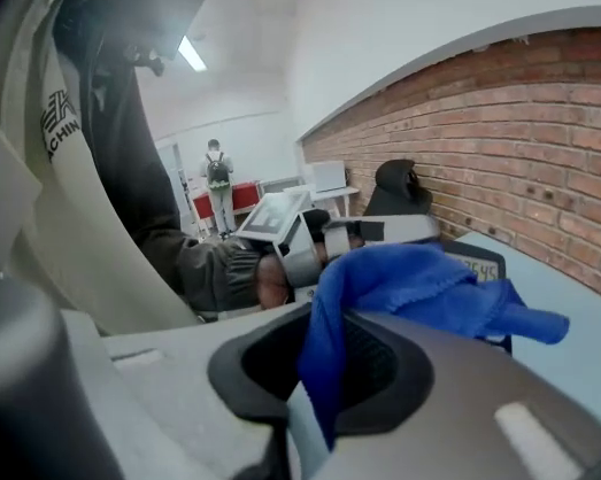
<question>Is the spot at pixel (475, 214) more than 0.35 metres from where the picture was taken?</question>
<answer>Yes</answer>
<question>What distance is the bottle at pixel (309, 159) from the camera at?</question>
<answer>I don't see any bottle in this image.</answer>
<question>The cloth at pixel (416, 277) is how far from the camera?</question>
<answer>0.100 metres</answer>
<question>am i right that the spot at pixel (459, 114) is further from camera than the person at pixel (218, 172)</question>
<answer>No</answer>
